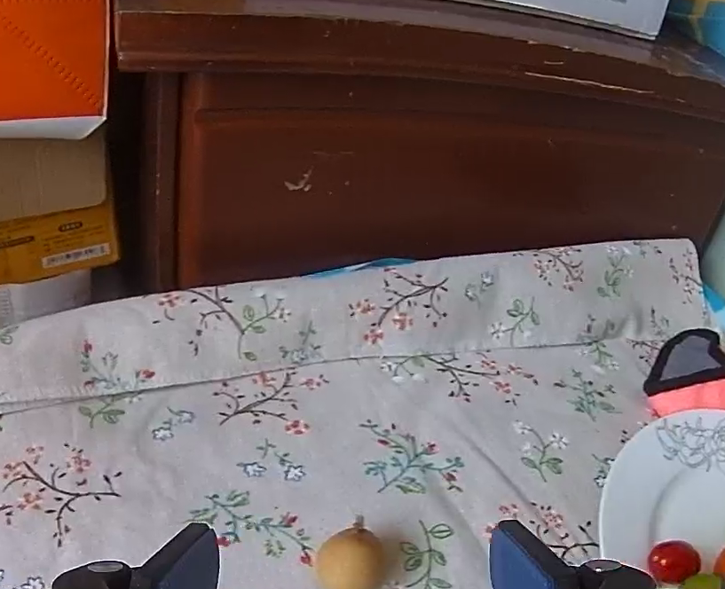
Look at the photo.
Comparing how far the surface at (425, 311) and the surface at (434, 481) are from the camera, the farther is the surface at (425, 311).
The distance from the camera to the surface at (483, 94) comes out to 0.35 metres.
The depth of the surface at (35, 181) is 0.41 metres.
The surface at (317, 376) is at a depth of 0.34 metres.
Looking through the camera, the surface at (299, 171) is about 0.35 metres away.
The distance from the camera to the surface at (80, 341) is 0.31 metres.
